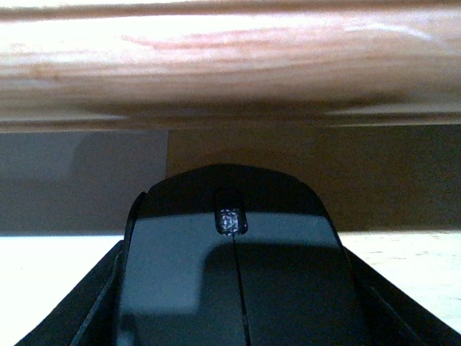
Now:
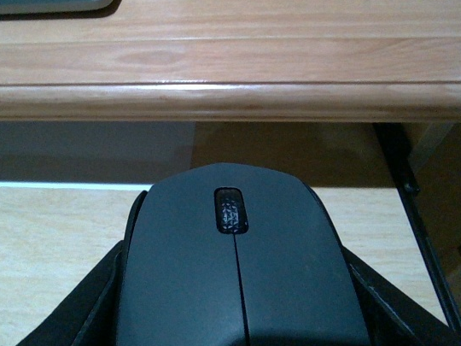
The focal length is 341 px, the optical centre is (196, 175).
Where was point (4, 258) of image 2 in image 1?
out of view
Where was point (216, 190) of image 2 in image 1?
moved
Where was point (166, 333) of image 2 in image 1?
moved
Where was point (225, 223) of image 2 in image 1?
moved
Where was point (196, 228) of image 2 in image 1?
moved
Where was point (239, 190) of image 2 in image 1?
moved
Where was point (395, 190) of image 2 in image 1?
out of view
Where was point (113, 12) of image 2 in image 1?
out of view
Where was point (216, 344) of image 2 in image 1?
moved
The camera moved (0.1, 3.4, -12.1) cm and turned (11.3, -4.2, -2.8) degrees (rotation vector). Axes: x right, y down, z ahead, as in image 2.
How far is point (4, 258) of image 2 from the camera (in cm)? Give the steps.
Match in image 1: out of view, so can't triangulate
Depth ≈ 19.8 cm
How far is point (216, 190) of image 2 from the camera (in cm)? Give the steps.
Match in image 1: it moved, so can't triangulate
Depth ≈ 9.7 cm
